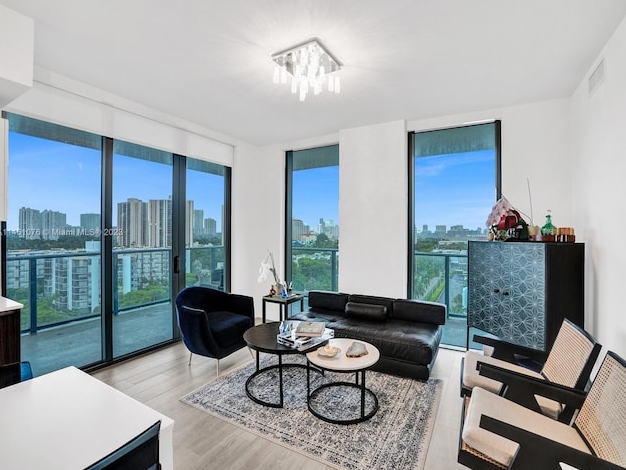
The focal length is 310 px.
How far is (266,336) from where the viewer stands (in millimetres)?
2816

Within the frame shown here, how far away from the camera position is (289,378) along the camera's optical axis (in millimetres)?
3009

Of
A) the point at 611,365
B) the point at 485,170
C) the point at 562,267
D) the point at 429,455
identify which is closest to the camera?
the point at 611,365

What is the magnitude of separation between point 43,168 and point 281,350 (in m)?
2.83

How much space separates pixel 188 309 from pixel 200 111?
230 cm

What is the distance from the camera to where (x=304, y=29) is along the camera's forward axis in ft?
6.99

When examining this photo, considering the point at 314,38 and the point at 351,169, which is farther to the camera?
the point at 351,169

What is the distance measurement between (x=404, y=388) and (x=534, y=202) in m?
2.44

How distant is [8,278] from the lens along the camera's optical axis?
2727mm

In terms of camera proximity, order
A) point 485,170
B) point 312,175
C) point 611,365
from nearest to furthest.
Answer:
point 611,365 < point 485,170 < point 312,175

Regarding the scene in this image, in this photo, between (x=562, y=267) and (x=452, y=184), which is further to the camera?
(x=452, y=184)

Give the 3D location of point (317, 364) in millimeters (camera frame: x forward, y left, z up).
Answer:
(2303, -35, -973)

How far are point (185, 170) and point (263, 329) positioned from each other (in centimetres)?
246

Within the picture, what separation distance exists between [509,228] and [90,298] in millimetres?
4321

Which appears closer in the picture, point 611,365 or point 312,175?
point 611,365

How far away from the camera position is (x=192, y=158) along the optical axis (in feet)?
14.0

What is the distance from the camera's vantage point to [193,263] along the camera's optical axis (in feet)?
14.1

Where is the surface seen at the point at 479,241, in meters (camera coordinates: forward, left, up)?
(3.14, -1.72, -0.07)

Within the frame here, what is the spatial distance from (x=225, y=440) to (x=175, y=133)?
3420 millimetres

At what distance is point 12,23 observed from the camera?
199 centimetres

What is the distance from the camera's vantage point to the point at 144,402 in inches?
103

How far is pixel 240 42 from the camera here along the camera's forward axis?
2.28 meters

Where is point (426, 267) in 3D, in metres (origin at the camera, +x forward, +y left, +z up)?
(4.06, -1.51, -0.43)
